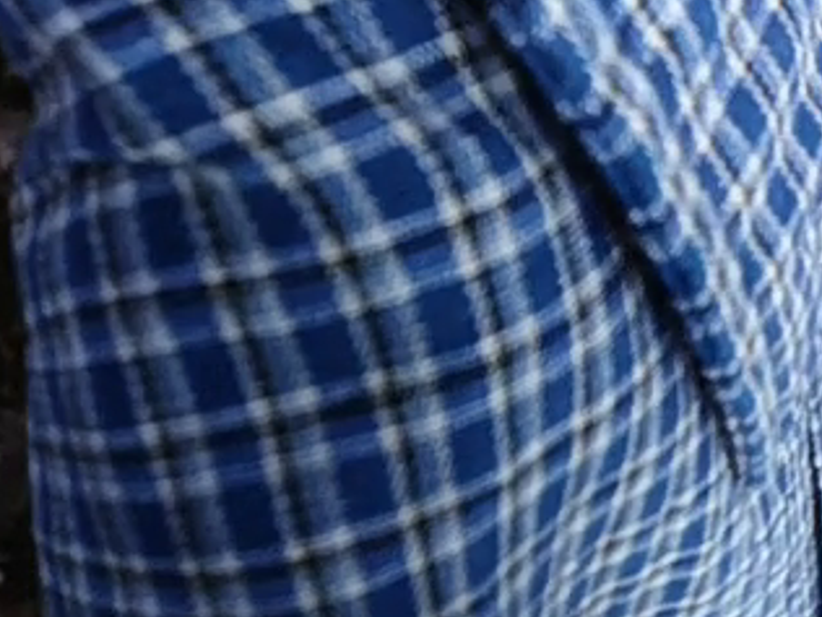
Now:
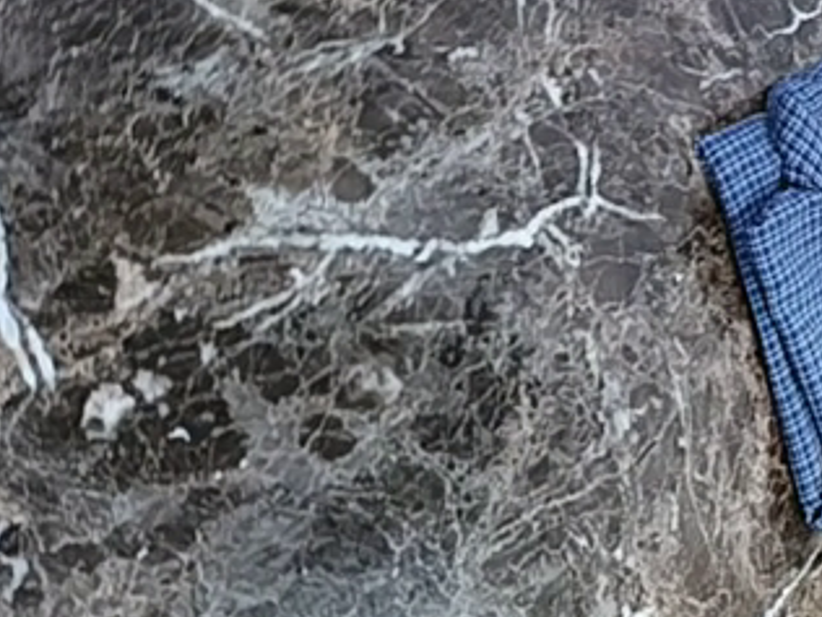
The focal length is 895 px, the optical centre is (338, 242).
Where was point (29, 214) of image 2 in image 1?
out of view
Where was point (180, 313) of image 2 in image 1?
out of view
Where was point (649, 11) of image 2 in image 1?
out of view
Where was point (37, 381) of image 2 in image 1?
out of view
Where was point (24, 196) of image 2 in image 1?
out of view
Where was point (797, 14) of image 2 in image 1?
out of view
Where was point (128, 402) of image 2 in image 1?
out of view
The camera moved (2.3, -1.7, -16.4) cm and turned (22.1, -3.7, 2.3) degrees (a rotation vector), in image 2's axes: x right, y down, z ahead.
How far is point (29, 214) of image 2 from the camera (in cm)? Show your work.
Match in image 1: out of view, so can't triangulate
Estimated depth: about 23.9 cm
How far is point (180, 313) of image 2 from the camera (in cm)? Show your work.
Match in image 1: out of view, so can't triangulate
Estimated depth: about 25.5 cm
